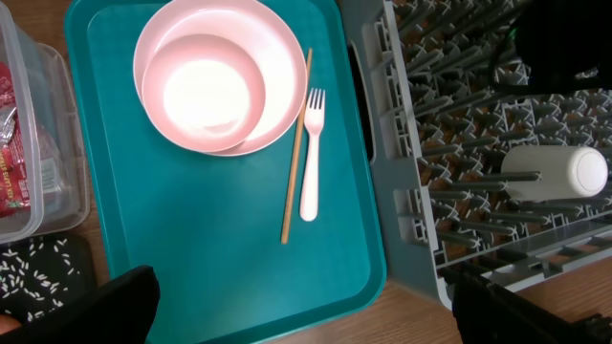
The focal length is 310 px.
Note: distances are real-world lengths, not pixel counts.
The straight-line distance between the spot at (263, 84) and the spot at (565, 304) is 56.5 cm.
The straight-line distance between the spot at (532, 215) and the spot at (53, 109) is 56.2 cm.
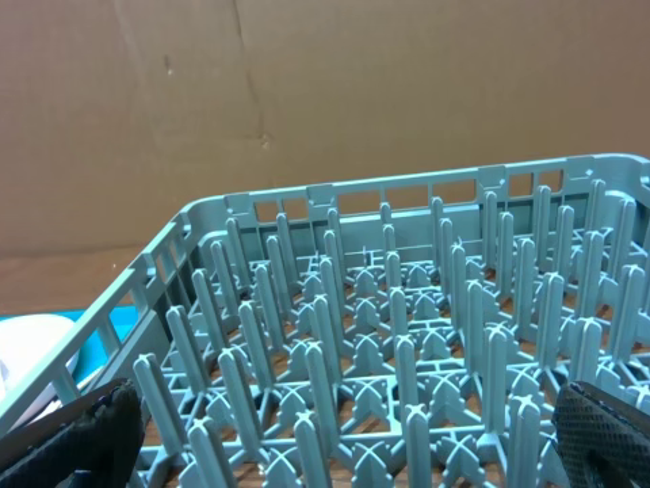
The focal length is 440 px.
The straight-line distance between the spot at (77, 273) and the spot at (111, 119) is 21.5 cm.
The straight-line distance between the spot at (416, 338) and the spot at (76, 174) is 53.4 cm.
